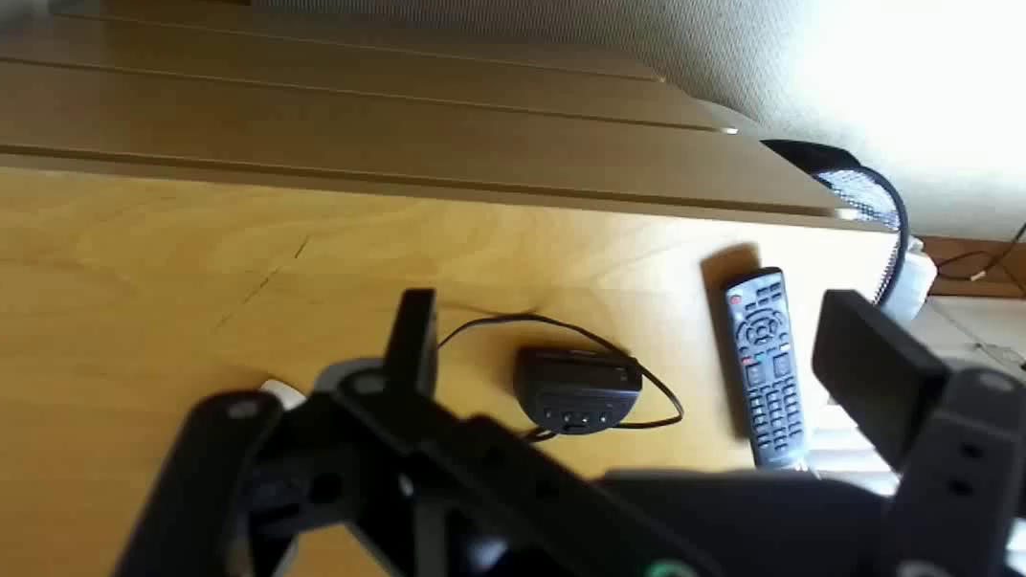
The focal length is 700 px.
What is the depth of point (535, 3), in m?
1.196
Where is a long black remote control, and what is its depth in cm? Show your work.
Position in the image: (756, 303)
Edge pixels: (739, 373), (795, 364)
Size in pixels = sqrt((795 - 739)**2 + (373 - 364)**2) = 57 px
True size ~ 4.6 cm
Depth = focal length * true size / size in pixels = 700 * 4.6 / 57 = 56.5 cm
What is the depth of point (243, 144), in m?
0.543
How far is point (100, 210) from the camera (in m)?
0.464
